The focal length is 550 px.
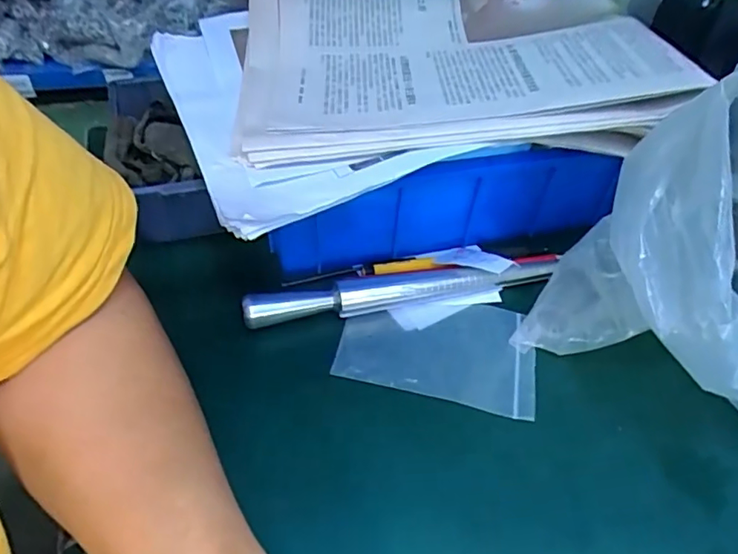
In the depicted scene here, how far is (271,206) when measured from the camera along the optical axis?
294mm

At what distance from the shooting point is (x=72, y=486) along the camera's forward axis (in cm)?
23.2

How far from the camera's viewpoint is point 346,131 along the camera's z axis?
32.8 centimetres

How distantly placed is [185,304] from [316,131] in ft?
0.511

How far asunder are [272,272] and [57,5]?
239.6 cm

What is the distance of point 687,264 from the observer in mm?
246

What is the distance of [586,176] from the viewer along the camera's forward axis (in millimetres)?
374

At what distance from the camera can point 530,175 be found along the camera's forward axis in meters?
0.365

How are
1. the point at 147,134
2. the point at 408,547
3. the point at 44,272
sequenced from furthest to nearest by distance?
the point at 147,134, the point at 408,547, the point at 44,272

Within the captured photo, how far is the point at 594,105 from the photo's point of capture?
319 millimetres

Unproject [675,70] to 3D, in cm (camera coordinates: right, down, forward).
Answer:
(17.8, -12.0, 32.1)

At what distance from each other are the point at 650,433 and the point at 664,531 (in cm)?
5.5

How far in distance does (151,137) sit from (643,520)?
0.394m

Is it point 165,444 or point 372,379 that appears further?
point 372,379

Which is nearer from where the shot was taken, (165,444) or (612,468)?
(165,444)

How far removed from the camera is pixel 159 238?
16.12 inches

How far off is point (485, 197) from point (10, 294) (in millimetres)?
280

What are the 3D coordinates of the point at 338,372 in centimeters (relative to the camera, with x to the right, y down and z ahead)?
(-1.8, 5.8, 33.7)

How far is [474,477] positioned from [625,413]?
104 millimetres

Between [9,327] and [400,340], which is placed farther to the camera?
[400,340]

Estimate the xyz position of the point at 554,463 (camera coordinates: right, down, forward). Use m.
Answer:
(0.104, 0.105, 0.309)

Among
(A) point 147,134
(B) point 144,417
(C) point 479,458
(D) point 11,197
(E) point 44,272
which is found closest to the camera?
(D) point 11,197

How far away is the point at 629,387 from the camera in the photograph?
13.30 inches
